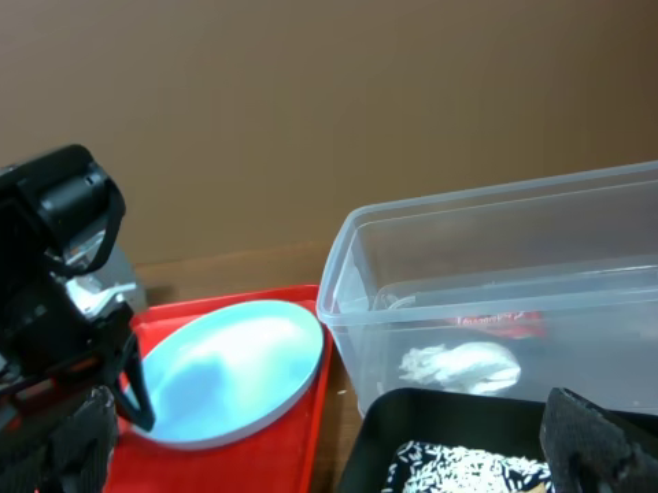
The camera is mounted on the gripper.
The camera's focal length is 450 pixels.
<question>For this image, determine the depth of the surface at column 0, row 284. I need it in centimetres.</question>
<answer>approximately 27.2 cm</answer>
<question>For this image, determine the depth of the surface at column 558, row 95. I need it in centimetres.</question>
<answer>approximately 51.5 cm</answer>
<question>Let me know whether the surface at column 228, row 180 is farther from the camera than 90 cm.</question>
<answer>no</answer>
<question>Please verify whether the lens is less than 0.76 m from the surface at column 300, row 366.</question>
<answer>yes</answer>
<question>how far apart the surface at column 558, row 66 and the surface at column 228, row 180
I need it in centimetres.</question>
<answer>approximately 44.3 cm</answer>
